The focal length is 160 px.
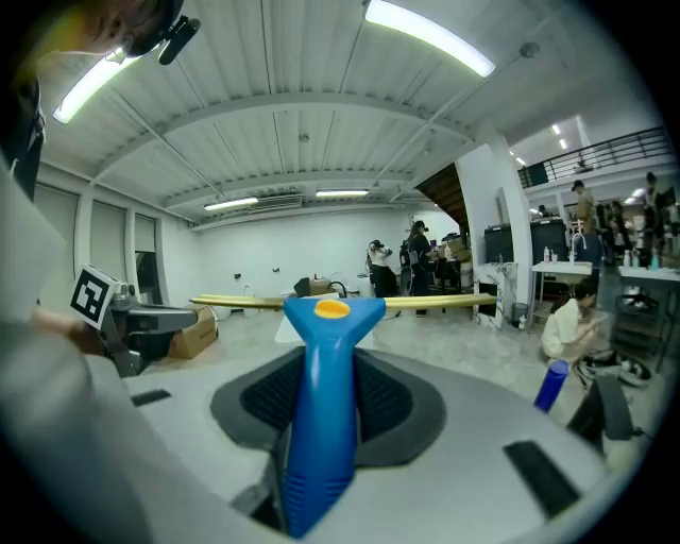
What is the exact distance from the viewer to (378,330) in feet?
7.220

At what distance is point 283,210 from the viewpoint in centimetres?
376.4

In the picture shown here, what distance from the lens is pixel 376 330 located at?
220.8 centimetres

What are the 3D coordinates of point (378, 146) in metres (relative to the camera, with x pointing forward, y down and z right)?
(2.161, -2.040, 0.754)

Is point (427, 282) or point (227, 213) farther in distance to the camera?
point (227, 213)

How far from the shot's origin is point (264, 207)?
3418 mm

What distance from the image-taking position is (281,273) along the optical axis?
4.229m

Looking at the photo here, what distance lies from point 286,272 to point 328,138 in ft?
10.712

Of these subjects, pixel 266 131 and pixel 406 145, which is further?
pixel 406 145

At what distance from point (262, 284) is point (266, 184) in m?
2.577

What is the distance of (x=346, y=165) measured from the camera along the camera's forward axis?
268.2 cm

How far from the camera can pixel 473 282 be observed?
7.865 ft

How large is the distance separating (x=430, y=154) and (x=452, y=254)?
191.1 centimetres

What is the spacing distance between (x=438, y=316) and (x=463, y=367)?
124.8 centimetres

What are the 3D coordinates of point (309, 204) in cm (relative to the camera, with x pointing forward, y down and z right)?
(412.5, -181.4, -61.3)

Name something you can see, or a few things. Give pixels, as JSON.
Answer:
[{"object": "squeegee handle", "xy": [324, 362]}, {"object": "blade", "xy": [436, 303]}]

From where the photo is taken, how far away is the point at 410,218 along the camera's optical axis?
4639mm

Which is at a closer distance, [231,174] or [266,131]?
[266,131]
